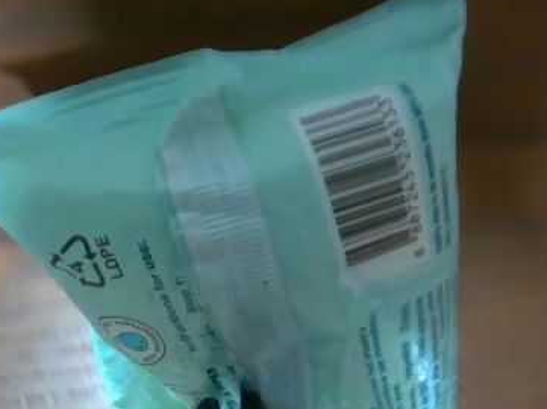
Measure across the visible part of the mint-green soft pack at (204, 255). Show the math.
Real span: about 7.5 cm
Edge pixels: (27, 251), (456, 261)
Span in the image = sqrt((456 - 27)^2 + (261 - 251)^2) = 429 px
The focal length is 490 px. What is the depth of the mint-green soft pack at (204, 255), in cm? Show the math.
Depth = focal length * real span / span in the image = 490 * 7.5 / 429 = 8.6 cm
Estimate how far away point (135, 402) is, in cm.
11.3
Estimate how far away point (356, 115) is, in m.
0.078
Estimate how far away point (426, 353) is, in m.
0.091
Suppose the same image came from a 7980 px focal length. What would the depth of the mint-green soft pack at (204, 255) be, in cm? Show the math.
Depth = focal length * real span / span in the image = 7980 * 7.5 / 429 = 139.5 cm
